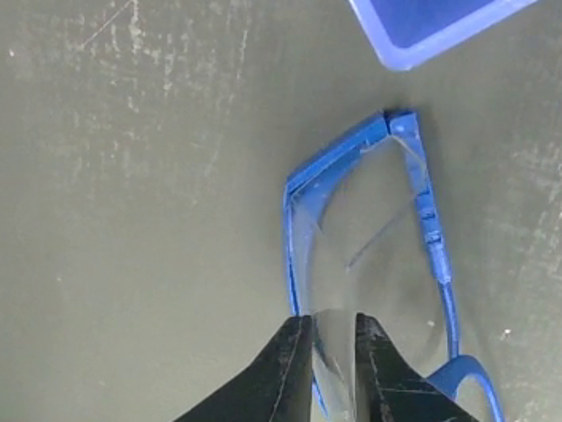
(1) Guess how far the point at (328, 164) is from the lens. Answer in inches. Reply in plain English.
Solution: I'd estimate 6.3 inches.
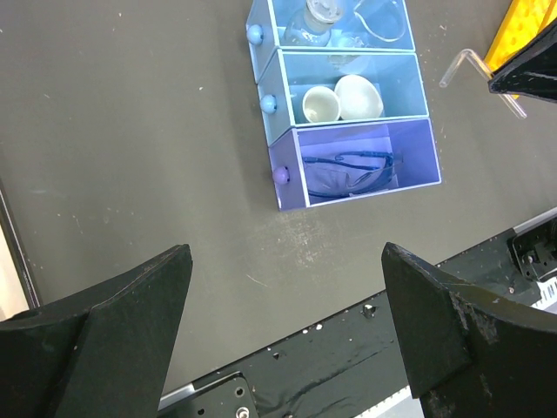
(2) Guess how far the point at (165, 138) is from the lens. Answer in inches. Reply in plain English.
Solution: I'd estimate 13.7 inches.
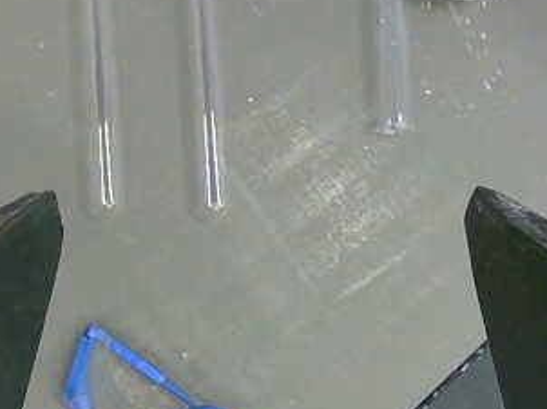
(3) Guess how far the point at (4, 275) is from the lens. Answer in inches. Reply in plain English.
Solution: I'd estimate 4.7 inches.
